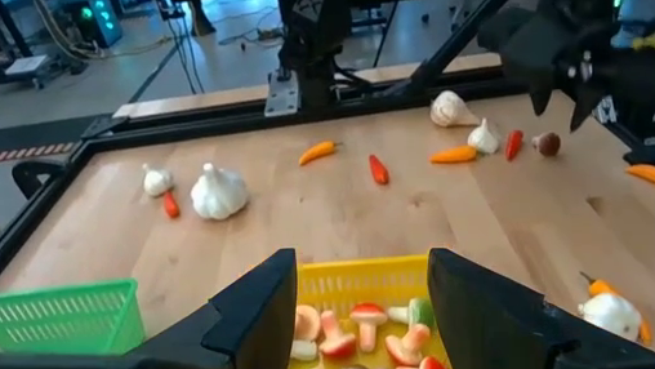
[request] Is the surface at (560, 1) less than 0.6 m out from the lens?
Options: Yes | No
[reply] Yes
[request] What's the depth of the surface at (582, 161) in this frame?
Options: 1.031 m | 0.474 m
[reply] 0.474 m
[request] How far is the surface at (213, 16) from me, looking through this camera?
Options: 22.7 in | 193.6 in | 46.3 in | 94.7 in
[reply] 193.6 in
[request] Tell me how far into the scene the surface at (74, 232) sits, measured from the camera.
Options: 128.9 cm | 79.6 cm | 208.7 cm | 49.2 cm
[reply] 49.2 cm
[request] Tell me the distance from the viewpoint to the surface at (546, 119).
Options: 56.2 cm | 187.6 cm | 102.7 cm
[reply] 56.2 cm
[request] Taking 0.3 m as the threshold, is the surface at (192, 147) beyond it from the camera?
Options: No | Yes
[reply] Yes
